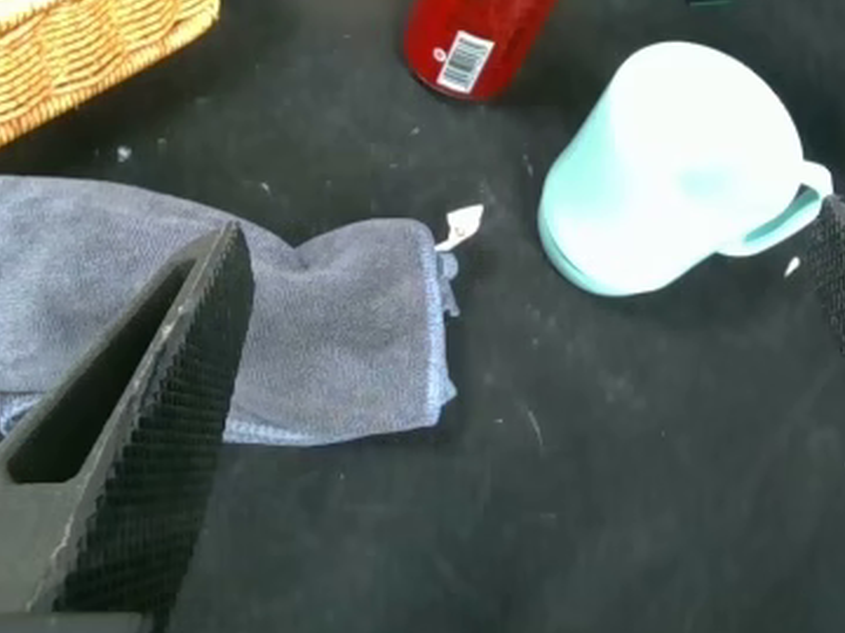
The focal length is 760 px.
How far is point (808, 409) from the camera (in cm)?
35.3
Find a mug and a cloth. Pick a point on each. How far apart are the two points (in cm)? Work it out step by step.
Mug: pixel (674, 172), depth ≈ 27.6 cm
Cloth: pixel (334, 338), depth ≈ 25.3 cm
Gap in the image plane ≈ 13.3 cm
Depth gap = 27.6 - 25.3 = 2.3 cm
Distance = sqrt(gap in the image plane^2 + depth gap^2) = sqrt(13.3^2 + 2.3^2) = 13.5 cm
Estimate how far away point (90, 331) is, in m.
0.242
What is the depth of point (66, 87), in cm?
29.2
